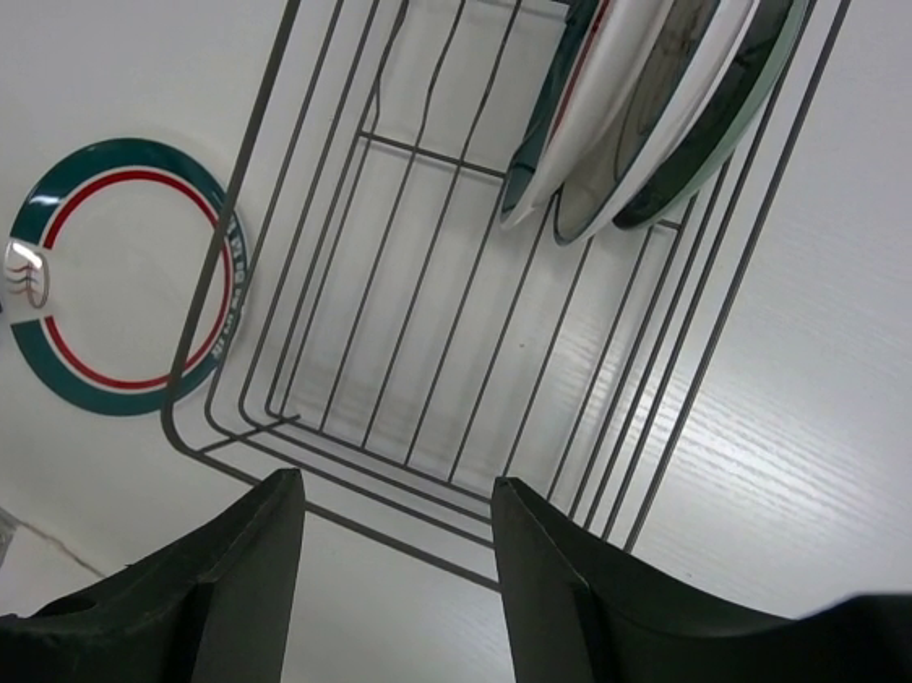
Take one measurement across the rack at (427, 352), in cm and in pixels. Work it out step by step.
Physical span ~ 33.6 cm
Opposite edges: (245, 134), (728, 317)
Apparent span = sqrt((728 - 245)**2 + (317 - 134)**2) = 517 px
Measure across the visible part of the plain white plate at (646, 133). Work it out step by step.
Physical span ~ 2.6 cm
Opposite edges: (628, 103), (684, 137)
Apparent span = sqrt((684 - 628)**2 + (137 - 103)**2) = 66 px
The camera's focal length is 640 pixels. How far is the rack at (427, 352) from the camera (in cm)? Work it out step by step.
Depth = focal length * physical span / apparent span = 640 * 33.6 / 517 = 41.6 cm
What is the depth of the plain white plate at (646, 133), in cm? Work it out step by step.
Depth = focal length * physical span / apparent span = 640 * 2.6 / 66 = 25.2 cm
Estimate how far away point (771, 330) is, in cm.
37.5
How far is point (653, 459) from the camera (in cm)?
39.1
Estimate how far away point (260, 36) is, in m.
0.44
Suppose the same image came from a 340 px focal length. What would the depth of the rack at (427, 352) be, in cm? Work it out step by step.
Depth = focal length * physical span / apparent span = 340 * 33.6 / 517 = 22.1 cm
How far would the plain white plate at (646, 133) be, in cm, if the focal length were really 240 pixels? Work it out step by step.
Depth = focal length * physical span / apparent span = 240 * 2.6 / 66 = 9.5 cm
